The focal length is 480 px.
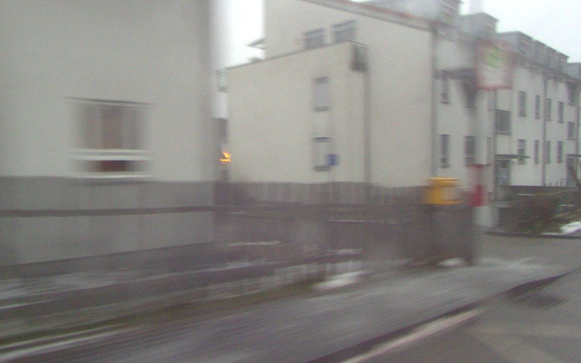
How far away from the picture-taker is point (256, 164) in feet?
85.6

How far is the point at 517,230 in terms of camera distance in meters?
15.1

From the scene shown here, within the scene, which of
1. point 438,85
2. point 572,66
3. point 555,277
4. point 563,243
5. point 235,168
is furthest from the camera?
point 572,66

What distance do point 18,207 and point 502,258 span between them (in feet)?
30.1

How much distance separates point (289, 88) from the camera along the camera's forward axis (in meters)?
24.2

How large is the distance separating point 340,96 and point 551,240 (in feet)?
36.5

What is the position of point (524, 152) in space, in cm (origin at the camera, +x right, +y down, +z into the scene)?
(1385, -168, 2985)

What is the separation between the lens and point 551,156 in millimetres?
33460

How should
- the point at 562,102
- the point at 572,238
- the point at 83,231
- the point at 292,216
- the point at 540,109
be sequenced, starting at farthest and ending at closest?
the point at 562,102 → the point at 540,109 → the point at 572,238 → the point at 292,216 → the point at 83,231

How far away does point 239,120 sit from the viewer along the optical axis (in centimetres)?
2681

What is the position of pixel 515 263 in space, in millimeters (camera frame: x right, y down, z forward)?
(4241, 1509, 9486)

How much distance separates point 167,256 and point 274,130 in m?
18.9

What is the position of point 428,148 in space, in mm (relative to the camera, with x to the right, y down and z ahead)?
(5853, -1359, 21053)

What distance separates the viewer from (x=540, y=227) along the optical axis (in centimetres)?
1511

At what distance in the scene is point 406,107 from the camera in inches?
852

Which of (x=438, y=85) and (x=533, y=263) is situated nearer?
(x=533, y=263)

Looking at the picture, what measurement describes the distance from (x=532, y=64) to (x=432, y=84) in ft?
43.0

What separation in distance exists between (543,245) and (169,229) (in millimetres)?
10859

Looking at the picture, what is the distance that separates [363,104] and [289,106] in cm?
381

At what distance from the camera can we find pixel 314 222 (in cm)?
615

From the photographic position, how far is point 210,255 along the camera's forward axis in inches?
275

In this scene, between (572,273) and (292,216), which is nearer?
(292,216)

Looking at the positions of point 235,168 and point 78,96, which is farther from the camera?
point 235,168
